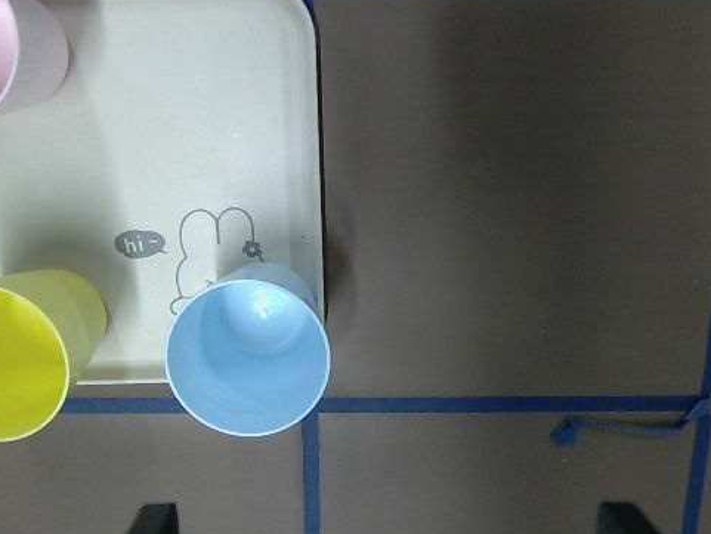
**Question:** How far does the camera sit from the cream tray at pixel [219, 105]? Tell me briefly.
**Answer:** It's about 369 mm away.

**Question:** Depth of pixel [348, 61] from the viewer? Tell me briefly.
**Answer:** It's about 367 mm away.

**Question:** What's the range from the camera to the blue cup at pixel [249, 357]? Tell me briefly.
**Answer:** Roughly 391 mm.

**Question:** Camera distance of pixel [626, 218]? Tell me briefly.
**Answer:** Close to 391 mm.

